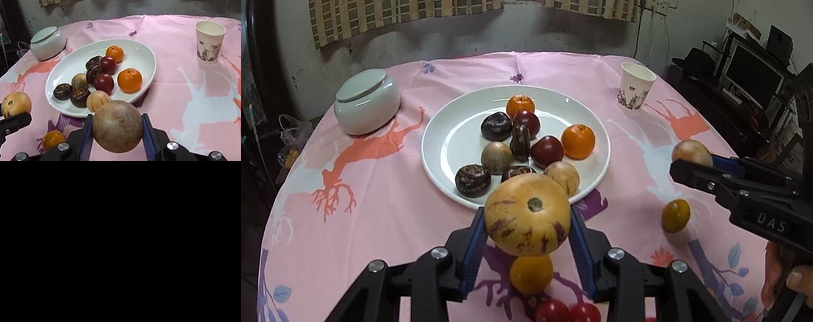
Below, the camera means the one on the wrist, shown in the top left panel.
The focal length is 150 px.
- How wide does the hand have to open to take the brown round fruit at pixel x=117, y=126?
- 3.7 centimeters
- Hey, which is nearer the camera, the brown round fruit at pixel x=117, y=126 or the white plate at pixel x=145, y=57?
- the brown round fruit
